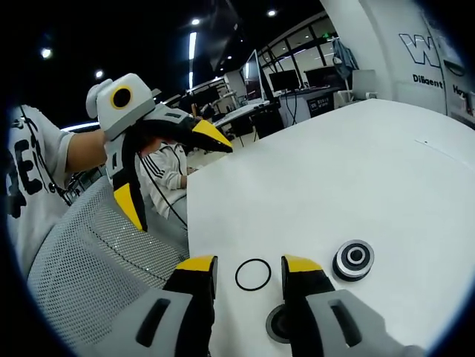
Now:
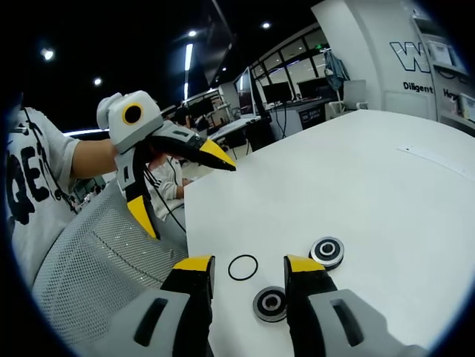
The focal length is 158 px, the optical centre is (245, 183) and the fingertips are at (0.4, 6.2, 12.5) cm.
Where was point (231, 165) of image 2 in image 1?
[227, 146]
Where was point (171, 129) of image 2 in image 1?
[163, 112]
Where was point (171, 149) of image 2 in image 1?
[164, 132]
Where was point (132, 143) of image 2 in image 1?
[122, 128]
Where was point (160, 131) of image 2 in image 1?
[152, 114]
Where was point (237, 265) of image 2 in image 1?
[247, 271]
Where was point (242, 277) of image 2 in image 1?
[252, 287]
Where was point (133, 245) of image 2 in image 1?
[131, 241]
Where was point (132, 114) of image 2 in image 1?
[121, 98]
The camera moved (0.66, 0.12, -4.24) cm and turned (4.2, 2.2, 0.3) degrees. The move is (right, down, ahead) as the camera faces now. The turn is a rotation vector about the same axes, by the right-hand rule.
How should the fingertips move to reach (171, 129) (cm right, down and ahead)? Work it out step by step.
In image 1: (163, 112)
Lens distortion: too large to triangulate
Estimated depth ≈ 19.0 cm
Right of the camera ≈ -10.0 cm
Down from the camera ≈ -7.3 cm
Offset = (right, down, depth) - fingertips = (-10.0, -7.3, 19.0) - (0.4, 6.2, 12.5) = (-10.4, -13.5, 6.5) cm
Between the fingers? no
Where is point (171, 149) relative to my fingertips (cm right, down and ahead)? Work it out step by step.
In image 1: (164, 132)
Lens distortion: too large to triangulate
Estimated depth ≈ 18.6 cm
Right of the camera ≈ -9.6 cm
Down from the camera ≈ -4.4 cm
Offset = (right, down, depth) - fingertips = (-9.6, -4.4, 18.6) - (0.4, 6.2, 12.5) = (-10.0, -10.6, 6.1) cm
Between the fingers? no
